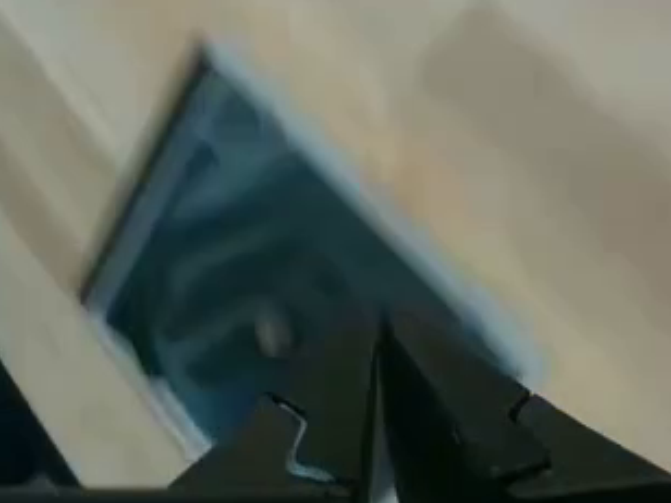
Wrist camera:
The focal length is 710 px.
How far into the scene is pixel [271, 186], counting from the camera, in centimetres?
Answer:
Estimated at 23.0 cm.
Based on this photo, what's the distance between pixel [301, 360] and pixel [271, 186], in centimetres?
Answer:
About 5.9 cm, straight-line.
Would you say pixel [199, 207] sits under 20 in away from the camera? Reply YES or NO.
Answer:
YES
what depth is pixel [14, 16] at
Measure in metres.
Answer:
Estimated at 0.287 m.
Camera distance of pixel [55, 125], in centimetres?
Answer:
It's about 28.6 cm away.
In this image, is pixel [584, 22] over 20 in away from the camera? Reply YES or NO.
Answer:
NO
